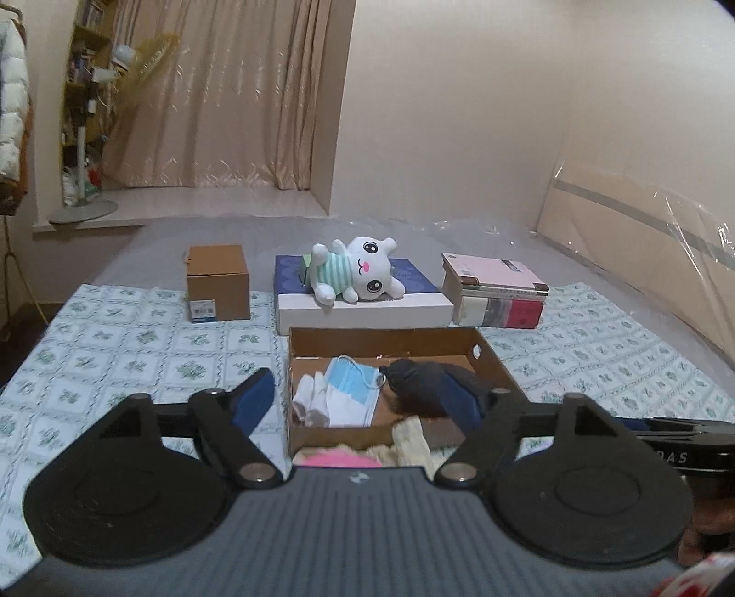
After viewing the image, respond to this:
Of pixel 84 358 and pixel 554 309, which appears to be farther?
pixel 554 309

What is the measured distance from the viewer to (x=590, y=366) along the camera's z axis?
0.621m

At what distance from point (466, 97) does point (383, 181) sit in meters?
0.600

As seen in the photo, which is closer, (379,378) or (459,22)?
(379,378)

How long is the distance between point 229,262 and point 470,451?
0.662 metres

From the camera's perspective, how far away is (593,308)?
0.923 metres

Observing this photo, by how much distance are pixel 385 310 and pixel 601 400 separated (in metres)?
0.477

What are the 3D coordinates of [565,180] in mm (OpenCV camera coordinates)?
(1159, -617, 1591)

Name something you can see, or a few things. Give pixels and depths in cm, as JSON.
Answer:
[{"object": "flat blue-topped box", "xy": [367, 309], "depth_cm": 65.0}, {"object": "open cardboard tray", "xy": [498, 367], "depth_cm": 52.2}, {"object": "fan", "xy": [81, 165], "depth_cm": 114.6}, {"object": "floral bedspread", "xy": [115, 348], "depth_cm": 49.1}, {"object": "dark grey pouch", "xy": [413, 378], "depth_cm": 46.6}, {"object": "blue face mask", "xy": [353, 378], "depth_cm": 53.7}]

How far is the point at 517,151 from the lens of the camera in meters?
1.569

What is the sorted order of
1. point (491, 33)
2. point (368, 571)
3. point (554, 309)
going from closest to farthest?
point (368, 571)
point (554, 309)
point (491, 33)

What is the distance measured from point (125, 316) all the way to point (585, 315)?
46.91 inches

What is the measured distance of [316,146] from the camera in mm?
1794

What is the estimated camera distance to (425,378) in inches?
18.44

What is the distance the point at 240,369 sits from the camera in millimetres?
521

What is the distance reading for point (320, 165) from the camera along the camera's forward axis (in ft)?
5.464

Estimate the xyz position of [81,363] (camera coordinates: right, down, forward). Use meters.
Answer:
(-0.469, 0.124, 0.430)

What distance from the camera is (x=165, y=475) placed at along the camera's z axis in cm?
5.3
